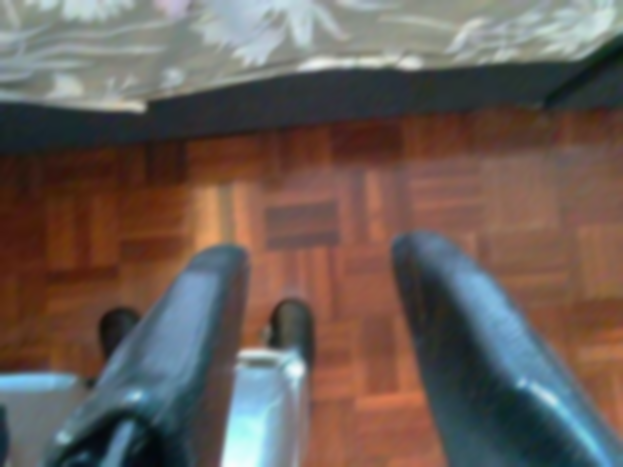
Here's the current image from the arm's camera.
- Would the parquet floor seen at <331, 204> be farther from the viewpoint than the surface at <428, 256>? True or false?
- true
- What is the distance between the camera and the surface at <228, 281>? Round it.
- The camera is 0.08 m from the surface at <228, 281>.
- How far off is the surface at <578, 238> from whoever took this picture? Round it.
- The surface at <578, 238> sits about 0.70 m away.
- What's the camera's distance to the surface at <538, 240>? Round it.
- Depth: 0.70 m.
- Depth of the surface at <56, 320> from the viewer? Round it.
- Depth: 0.67 m.
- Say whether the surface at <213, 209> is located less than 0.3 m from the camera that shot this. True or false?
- false
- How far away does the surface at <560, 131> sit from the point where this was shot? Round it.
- 0.71 m.
